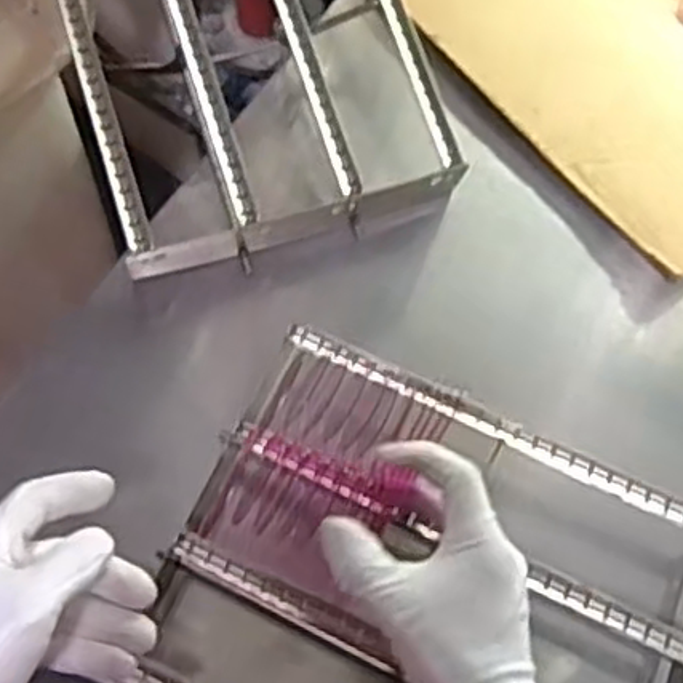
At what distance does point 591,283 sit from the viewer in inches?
29.61

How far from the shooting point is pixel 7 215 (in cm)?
92.2

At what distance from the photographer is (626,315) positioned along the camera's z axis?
75.1 cm

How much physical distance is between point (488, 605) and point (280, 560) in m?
0.152

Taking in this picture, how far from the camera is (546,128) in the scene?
775 mm

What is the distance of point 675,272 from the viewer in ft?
2.393

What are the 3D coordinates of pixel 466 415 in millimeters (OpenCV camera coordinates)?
(78, 45, 643)

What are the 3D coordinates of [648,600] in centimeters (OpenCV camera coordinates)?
(19.4, 16.3, 66.1)

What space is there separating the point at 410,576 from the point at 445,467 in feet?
0.205

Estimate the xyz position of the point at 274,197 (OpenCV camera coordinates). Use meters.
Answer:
(-0.050, -0.107, 0.741)

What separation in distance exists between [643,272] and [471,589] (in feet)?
1.091

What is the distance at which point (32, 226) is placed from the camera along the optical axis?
3.152ft

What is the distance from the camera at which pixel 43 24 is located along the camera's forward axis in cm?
73.7

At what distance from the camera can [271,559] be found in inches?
23.93

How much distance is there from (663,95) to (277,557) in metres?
0.458

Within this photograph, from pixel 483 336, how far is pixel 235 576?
28.1cm

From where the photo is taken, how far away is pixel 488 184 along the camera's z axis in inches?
30.30

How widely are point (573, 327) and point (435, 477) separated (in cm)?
26.8
